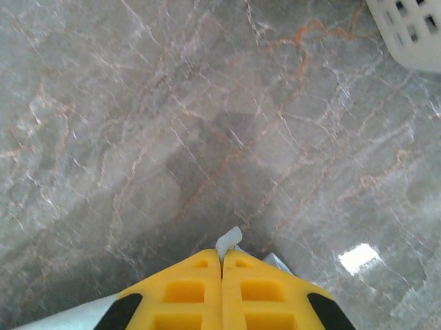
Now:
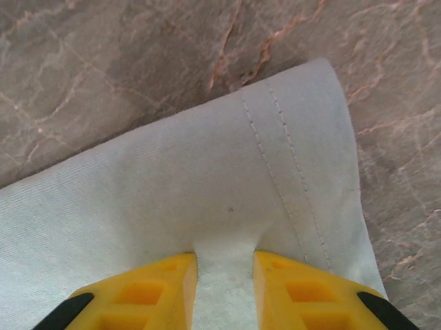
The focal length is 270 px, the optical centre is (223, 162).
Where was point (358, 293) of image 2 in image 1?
on the gripper
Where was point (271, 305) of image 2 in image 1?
on the gripper
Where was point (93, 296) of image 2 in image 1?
on the gripper
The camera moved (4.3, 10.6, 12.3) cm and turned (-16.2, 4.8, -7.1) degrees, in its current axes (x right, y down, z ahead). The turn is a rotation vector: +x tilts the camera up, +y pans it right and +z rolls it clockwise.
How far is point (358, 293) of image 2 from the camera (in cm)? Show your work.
Match in image 1: it moves with the camera, so can't triangulate
Depth by eye ~ 6.3 cm
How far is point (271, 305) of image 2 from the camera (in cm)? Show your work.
Match in image 1: it moves with the camera, so can't triangulate
Depth by eye ~ 6.4 cm
